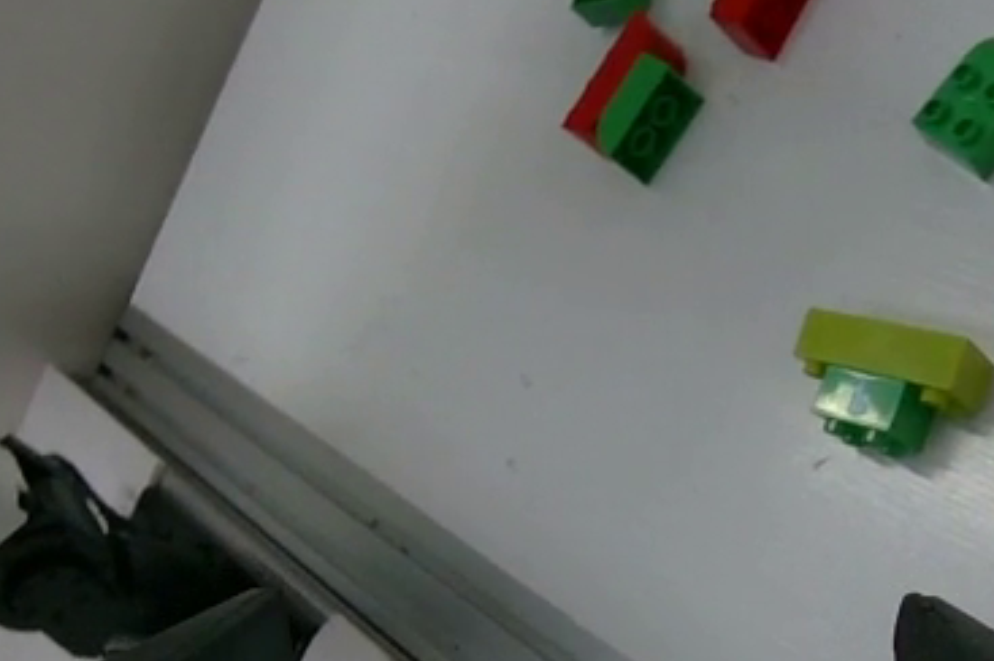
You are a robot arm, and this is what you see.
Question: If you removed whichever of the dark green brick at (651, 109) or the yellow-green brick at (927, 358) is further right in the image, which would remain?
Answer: the dark green brick

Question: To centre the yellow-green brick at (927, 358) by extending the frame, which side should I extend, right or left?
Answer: right

